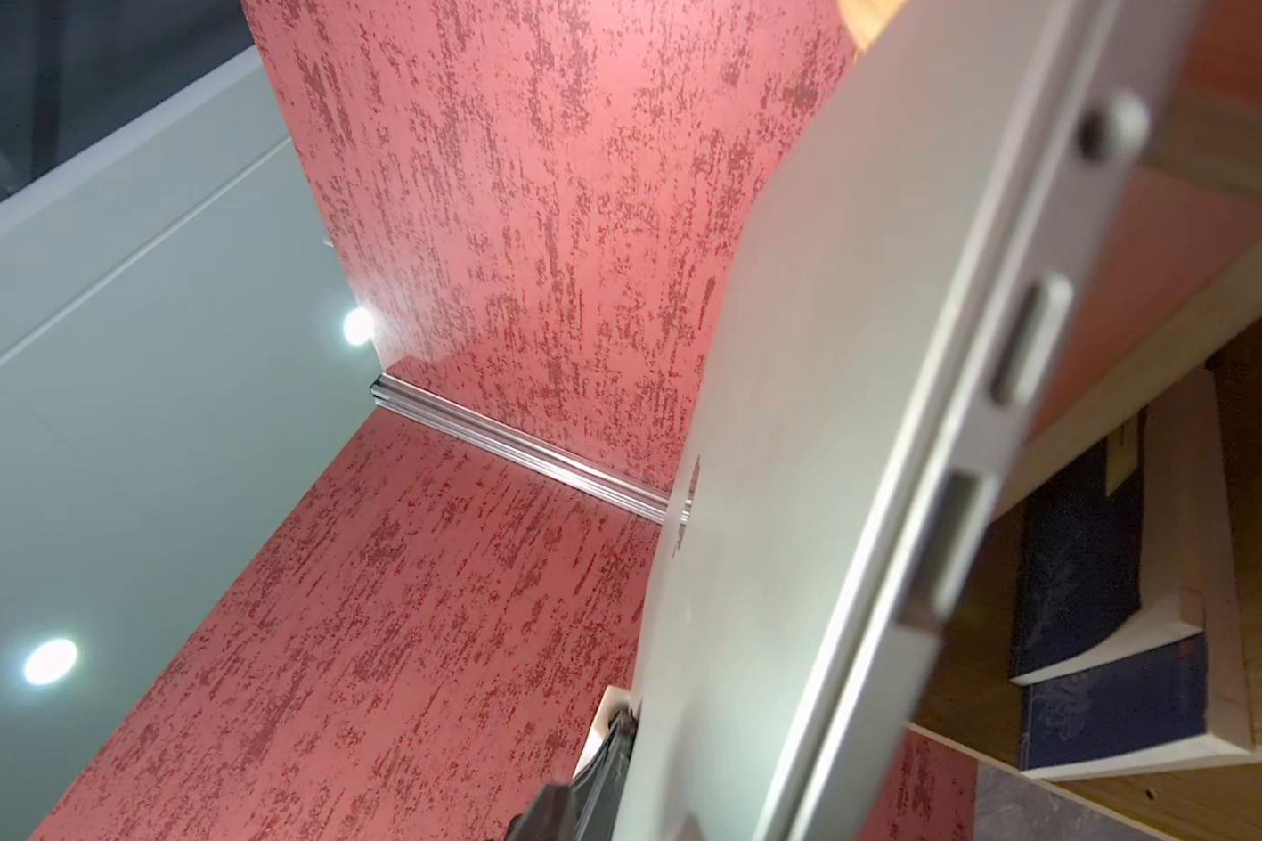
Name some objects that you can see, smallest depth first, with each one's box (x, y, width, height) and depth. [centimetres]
- dark blue book: [1021, 634, 229, 146], 25.4 cm
- dark blue book: [1011, 440, 133, 242], 32.1 cm

